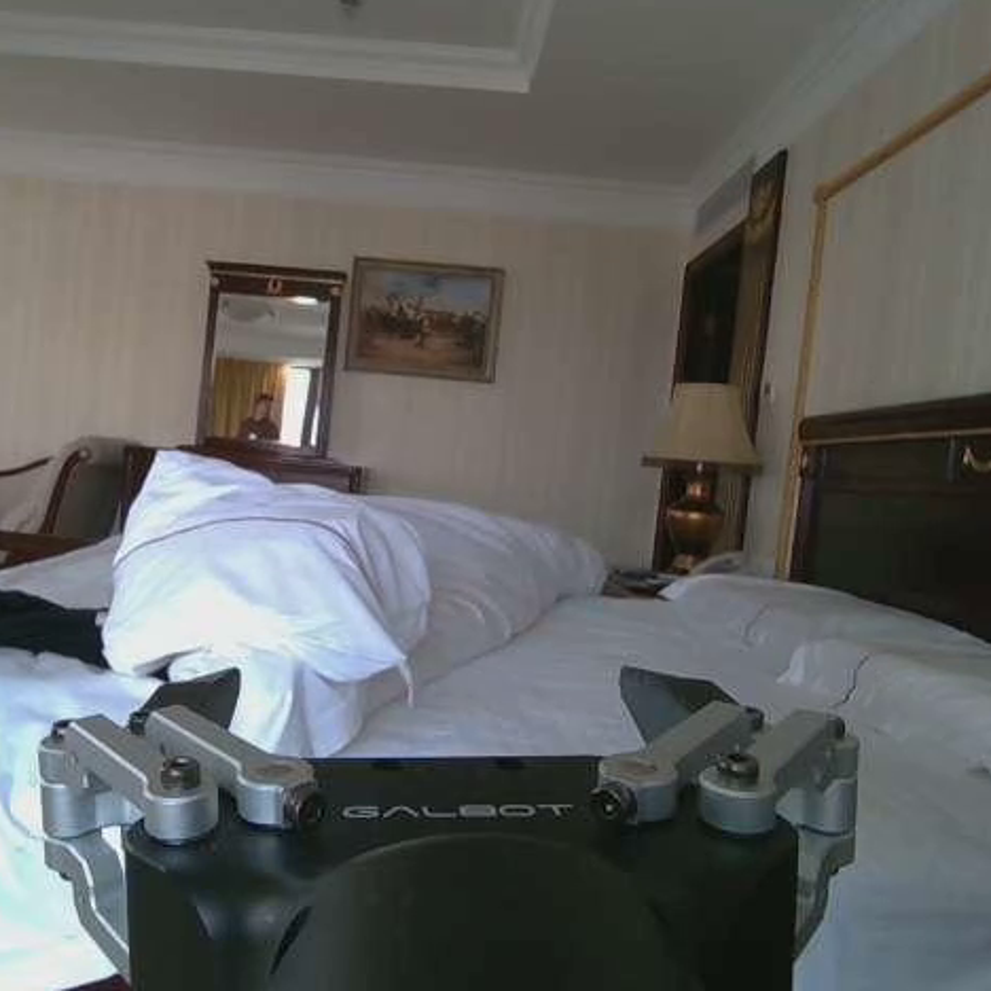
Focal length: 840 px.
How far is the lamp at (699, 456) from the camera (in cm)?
305.3
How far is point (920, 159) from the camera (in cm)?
222.2
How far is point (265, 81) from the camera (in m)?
3.502
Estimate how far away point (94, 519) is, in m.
4.045
